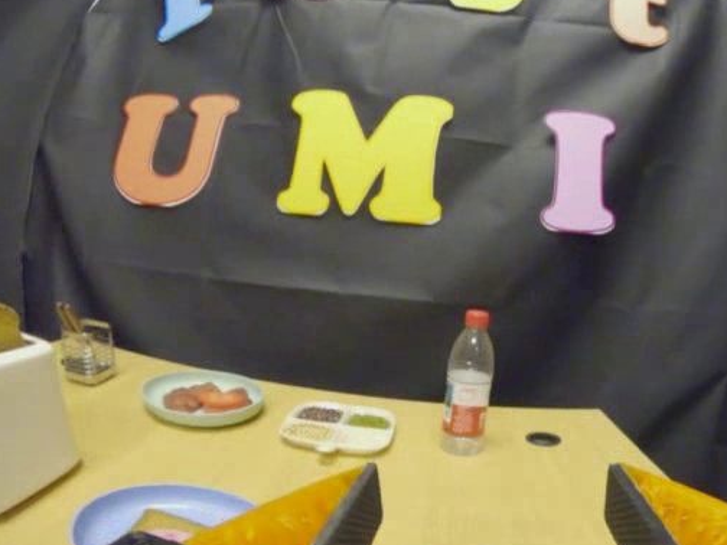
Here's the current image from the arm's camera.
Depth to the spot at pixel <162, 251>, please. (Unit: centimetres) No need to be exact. It's roughly 104 cm from the lens.
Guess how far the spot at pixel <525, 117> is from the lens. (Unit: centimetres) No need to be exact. It's about 93 cm away.
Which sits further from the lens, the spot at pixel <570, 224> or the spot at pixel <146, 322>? The spot at pixel <146, 322> is the farther one.
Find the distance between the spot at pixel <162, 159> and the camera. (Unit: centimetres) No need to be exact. About 104 cm.
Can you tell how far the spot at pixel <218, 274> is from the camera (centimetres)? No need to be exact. Roughly 103 cm.
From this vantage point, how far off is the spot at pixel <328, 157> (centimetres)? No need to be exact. That's 100 cm.
